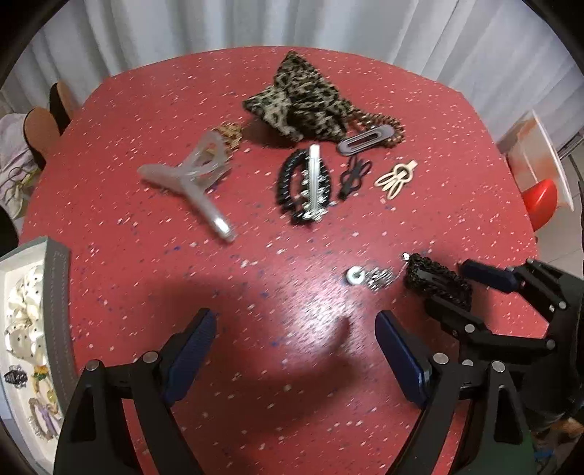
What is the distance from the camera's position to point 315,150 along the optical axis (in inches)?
6.18

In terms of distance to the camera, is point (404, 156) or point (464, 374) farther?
point (404, 156)

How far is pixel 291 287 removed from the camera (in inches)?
5.77

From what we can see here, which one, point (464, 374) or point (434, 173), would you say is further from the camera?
point (434, 173)

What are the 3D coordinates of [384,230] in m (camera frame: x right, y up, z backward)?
(0.070, 0.016, -0.166)

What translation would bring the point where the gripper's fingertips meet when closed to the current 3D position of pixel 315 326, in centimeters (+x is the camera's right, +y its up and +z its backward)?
(1.4, -1.4, -1.0)

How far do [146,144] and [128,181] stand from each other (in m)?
0.046

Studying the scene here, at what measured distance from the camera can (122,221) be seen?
0.148m

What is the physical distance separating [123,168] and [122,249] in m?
0.088

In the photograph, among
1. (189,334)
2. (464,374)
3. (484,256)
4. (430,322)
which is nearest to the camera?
(464,374)

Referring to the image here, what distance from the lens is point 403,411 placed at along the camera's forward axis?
4.91 inches

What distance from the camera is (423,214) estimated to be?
0.577 ft

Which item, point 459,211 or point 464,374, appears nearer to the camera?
point 464,374

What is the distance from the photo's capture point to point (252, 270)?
5.80 inches

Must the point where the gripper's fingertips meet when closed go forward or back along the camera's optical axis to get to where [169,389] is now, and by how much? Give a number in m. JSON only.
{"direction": "back", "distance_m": 0.073}

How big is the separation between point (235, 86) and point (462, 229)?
293 mm

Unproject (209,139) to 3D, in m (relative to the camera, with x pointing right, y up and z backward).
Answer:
(-0.060, 0.079, -0.139)

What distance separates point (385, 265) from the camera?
157 mm

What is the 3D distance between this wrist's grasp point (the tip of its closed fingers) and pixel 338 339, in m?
0.039

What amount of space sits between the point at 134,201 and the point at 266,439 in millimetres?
210

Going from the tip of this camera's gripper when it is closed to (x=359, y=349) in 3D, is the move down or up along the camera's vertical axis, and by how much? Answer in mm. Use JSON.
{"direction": "down", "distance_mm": 31}

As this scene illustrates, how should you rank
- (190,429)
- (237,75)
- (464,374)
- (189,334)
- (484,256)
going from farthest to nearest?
(237,75)
(484,256)
(190,429)
(189,334)
(464,374)

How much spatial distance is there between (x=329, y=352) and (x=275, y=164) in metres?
0.147

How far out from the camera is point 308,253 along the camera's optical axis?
0.155 meters

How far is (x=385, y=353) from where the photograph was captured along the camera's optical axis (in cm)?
9.5

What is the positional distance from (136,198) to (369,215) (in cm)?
19.5

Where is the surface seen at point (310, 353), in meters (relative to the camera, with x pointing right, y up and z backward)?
(0.011, -0.066, -0.135)
